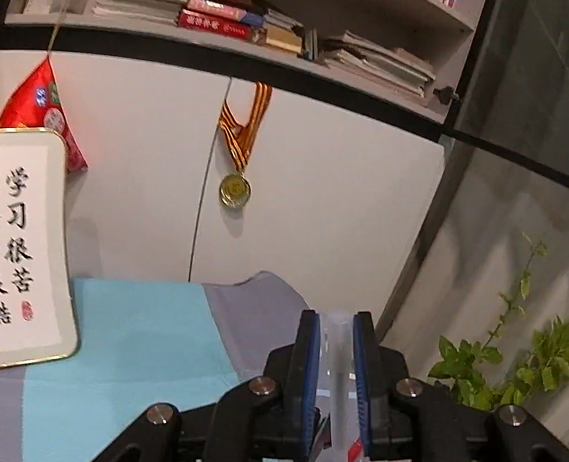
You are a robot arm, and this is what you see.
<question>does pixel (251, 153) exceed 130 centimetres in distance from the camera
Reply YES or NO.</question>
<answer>NO.</answer>
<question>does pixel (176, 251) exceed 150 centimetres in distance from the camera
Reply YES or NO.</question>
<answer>NO.</answer>
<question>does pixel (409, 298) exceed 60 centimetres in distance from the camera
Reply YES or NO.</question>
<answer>YES.</answer>
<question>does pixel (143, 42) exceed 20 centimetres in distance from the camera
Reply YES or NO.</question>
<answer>YES.</answer>
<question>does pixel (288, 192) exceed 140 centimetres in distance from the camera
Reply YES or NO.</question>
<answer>NO.</answer>
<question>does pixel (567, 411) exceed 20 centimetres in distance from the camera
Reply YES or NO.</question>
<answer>YES.</answer>
